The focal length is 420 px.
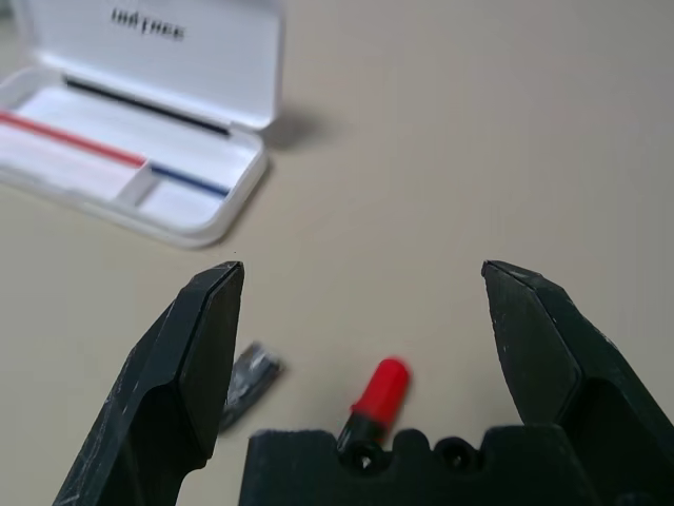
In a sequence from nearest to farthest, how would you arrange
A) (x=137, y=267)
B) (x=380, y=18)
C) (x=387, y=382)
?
(x=387, y=382), (x=137, y=267), (x=380, y=18)

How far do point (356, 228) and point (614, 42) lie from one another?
1.109 feet

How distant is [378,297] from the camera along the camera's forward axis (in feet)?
0.75

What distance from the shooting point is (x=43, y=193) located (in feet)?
0.84

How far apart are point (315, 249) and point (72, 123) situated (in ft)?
0.64

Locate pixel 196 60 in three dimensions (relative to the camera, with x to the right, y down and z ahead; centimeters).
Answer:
(-8.6, -12.2, 26.5)

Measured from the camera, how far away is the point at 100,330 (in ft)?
0.69

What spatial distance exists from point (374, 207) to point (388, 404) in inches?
4.83

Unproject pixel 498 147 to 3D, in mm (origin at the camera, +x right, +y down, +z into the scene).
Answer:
(122, -75, 299)

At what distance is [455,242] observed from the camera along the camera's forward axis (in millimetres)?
250

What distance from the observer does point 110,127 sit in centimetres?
28.4

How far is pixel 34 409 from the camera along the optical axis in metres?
0.19

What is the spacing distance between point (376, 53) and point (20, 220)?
293mm

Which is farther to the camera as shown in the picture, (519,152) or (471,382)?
(519,152)

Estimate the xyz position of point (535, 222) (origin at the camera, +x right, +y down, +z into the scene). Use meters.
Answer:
(0.130, -0.018, 0.261)

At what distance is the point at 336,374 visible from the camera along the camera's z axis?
0.669 ft

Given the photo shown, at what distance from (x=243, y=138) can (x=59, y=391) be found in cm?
18.1

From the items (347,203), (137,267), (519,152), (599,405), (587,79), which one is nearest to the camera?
(599,405)

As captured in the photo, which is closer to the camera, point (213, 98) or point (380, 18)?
point (213, 98)

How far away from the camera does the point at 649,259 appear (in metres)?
0.25

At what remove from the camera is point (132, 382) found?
0.07 metres

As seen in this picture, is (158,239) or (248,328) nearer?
(248,328)

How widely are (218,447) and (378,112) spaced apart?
24.8 centimetres
